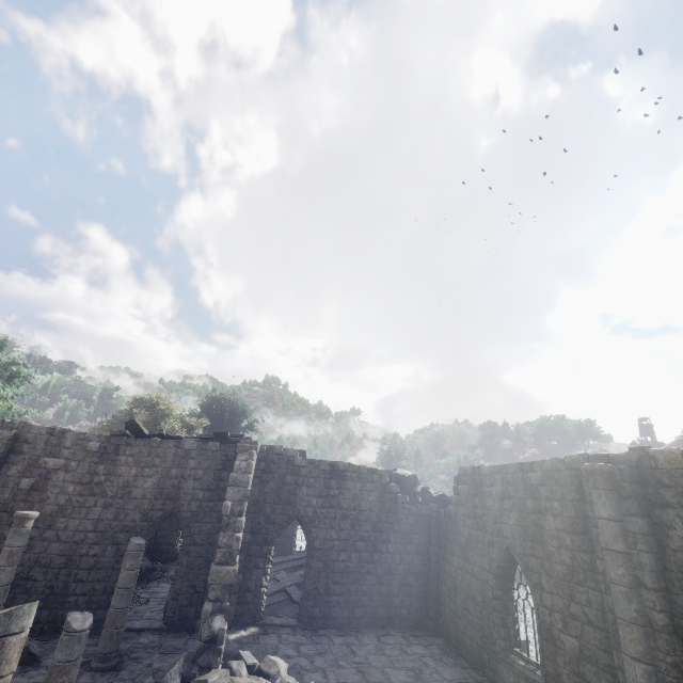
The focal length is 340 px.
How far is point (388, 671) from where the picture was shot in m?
11.5

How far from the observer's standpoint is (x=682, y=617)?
7031 mm

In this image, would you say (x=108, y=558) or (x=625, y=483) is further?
(x=108, y=558)

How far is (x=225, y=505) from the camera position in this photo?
10578mm

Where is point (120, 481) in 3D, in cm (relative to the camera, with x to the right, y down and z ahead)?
(-931, 590, 1436)

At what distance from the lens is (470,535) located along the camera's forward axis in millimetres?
13922

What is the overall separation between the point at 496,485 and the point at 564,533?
2971mm

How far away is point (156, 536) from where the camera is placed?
21.7 meters

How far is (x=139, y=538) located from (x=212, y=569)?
3.89 metres

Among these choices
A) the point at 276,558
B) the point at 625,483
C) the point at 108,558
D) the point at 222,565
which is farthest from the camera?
the point at 276,558

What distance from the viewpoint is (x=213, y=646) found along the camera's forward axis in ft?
29.3

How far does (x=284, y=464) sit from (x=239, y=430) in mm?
28657

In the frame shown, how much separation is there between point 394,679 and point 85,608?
11476 mm

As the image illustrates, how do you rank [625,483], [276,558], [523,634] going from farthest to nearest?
[523,634] > [276,558] > [625,483]

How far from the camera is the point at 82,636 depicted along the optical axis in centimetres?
779

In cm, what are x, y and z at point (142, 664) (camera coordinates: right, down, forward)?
(-615, 997, 1055)

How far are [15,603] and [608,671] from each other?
18.6 meters

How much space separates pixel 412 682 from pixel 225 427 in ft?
112

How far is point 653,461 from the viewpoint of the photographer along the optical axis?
25.9 feet

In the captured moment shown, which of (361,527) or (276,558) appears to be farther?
(276,558)

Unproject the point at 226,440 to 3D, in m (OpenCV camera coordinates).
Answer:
(-5.52, 4.75, 16.44)

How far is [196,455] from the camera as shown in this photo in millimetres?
15422

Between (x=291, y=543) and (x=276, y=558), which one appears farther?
(x=291, y=543)
